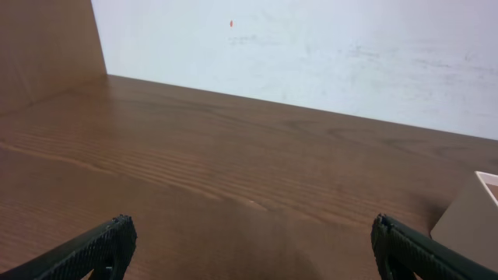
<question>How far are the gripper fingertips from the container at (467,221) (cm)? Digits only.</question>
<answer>27.0</answer>
